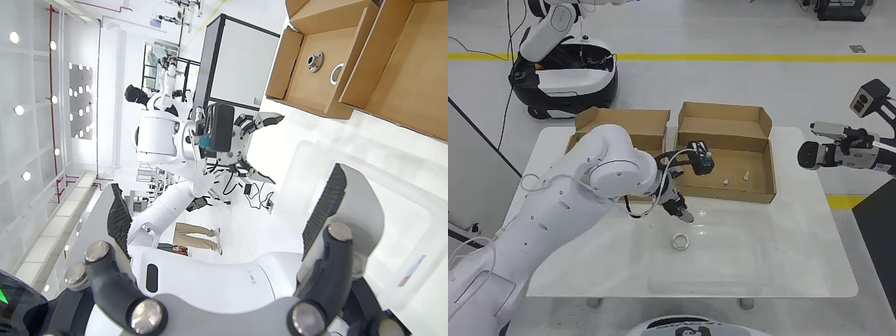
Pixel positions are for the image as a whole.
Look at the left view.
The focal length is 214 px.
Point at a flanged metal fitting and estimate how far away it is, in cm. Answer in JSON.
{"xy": [314, 61], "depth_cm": 57.3}
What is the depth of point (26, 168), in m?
4.317
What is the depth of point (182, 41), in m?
4.929
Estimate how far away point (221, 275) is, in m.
0.476
